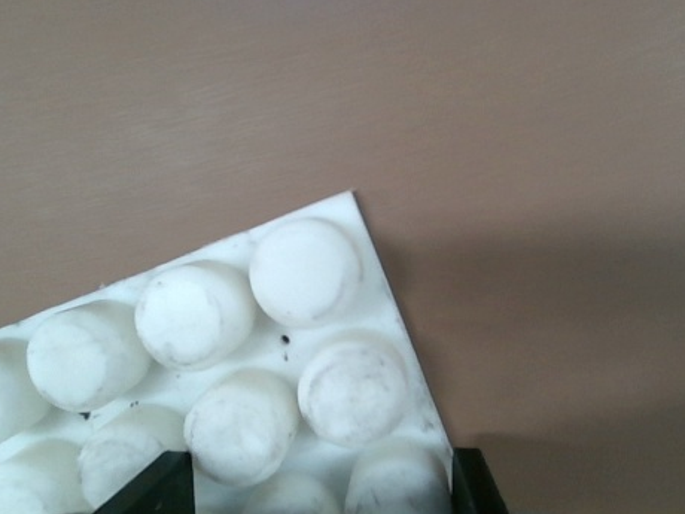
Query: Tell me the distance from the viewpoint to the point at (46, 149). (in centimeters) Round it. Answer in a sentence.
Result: Its depth is about 17 cm.
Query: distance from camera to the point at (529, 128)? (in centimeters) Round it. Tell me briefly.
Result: Looks like 15 cm.
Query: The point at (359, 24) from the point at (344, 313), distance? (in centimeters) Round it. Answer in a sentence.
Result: I'd say 8 cm.
